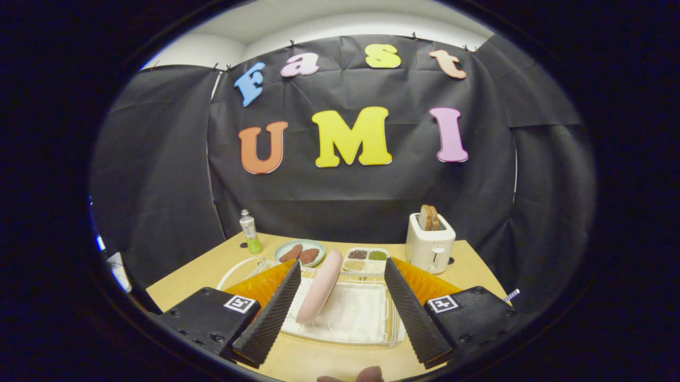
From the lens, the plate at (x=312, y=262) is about 0.559 metres away.
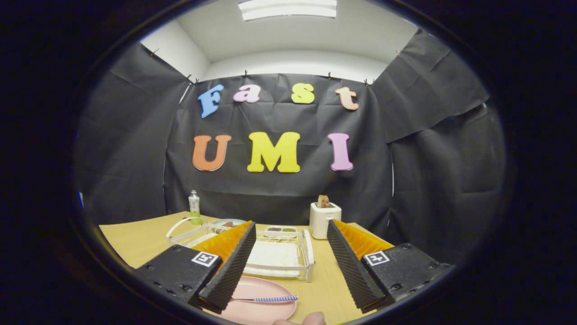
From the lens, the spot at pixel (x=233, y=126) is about 0.951 metres away.
